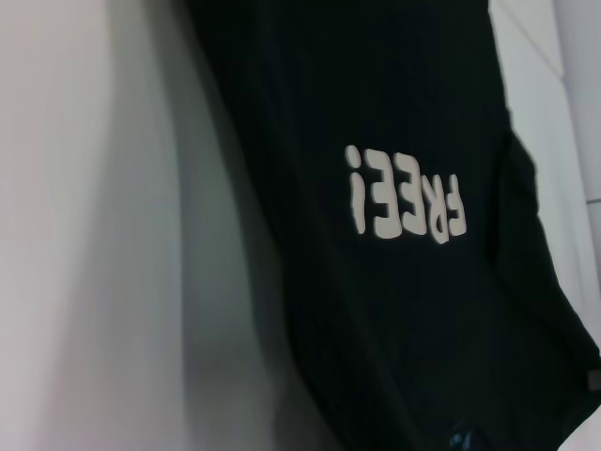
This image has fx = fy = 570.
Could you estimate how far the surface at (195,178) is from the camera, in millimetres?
225mm
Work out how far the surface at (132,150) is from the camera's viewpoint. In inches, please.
7.9in
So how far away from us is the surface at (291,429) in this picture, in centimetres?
24.9cm
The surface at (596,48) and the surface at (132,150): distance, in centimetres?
91.5cm
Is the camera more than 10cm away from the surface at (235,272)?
Yes
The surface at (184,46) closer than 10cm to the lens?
No
